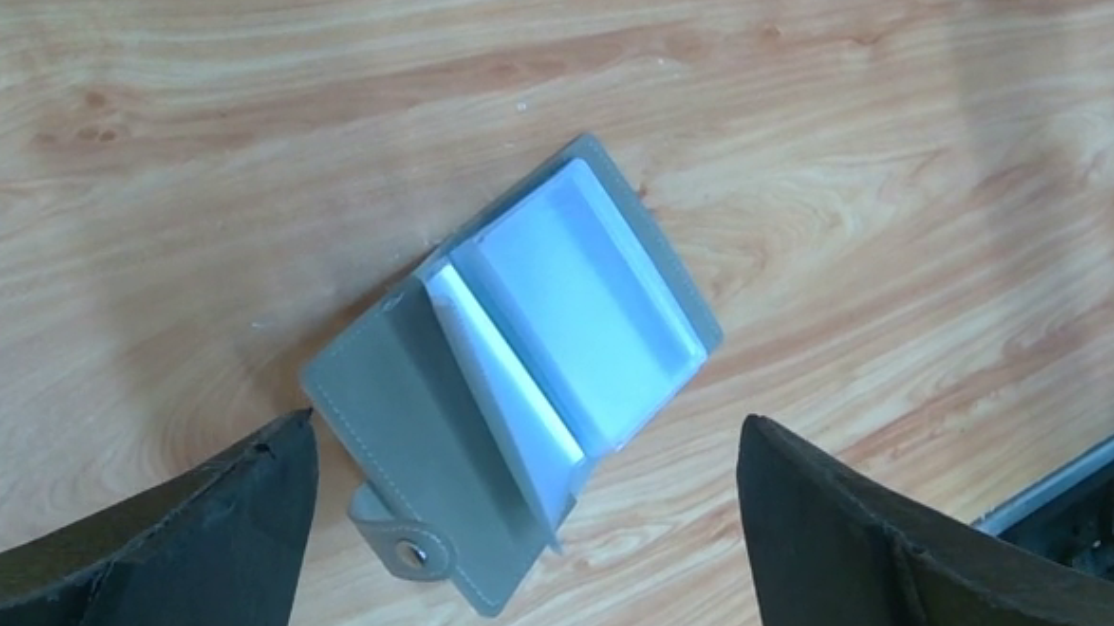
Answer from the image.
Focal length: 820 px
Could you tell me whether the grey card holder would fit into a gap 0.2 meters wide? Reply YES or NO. YES
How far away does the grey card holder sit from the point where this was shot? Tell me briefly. The camera is separated from the grey card holder by 0.276 meters.
